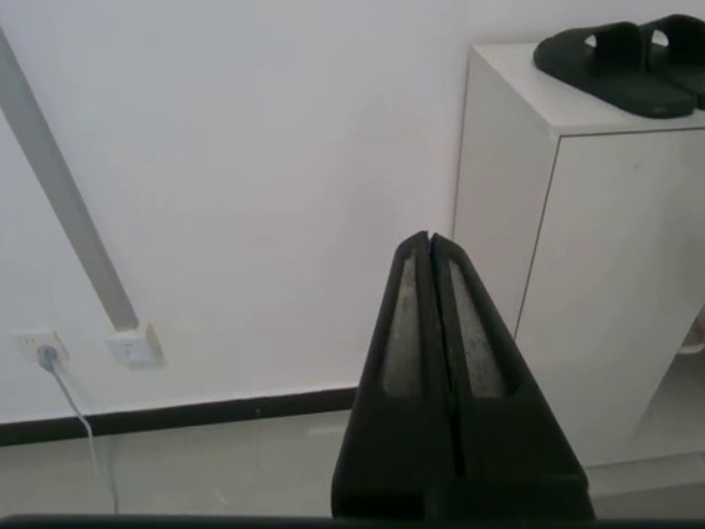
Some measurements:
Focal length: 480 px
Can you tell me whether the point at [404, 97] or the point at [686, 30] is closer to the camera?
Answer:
Of the two, the point at [404, 97] and the point at [686, 30], the one nearest the camera is the point at [686, 30].
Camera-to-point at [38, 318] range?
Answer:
From the viewpoint of this photo, the point at [38, 318] is 705 millimetres away.
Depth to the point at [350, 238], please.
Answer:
From where the picture was taken, the point at [350, 238] is about 669 millimetres away.
